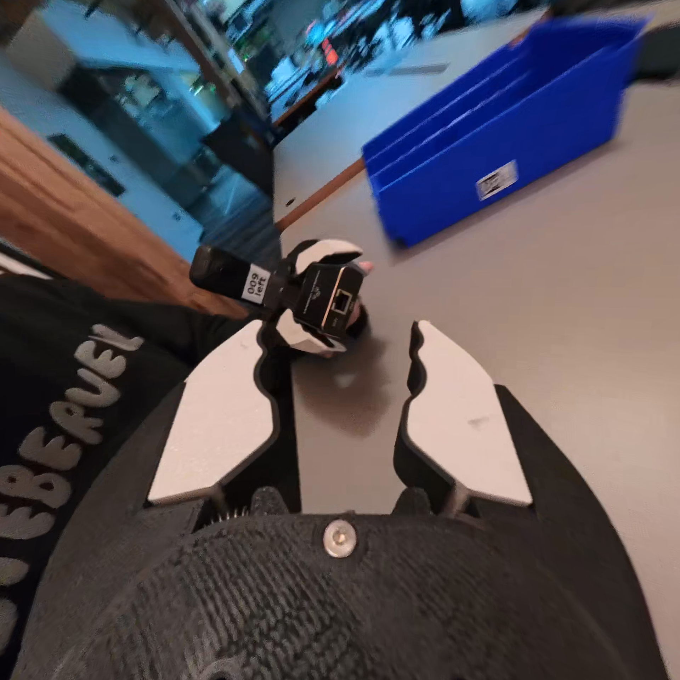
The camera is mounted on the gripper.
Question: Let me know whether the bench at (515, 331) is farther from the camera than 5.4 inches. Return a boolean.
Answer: true

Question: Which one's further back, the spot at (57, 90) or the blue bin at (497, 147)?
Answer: the spot at (57, 90)

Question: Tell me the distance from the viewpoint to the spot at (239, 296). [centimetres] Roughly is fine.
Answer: ~32 centimetres

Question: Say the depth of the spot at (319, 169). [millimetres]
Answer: ~855 millimetres

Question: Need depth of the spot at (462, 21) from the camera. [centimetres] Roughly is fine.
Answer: ~297 centimetres

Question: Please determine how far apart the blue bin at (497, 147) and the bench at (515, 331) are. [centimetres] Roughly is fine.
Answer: ~22 centimetres

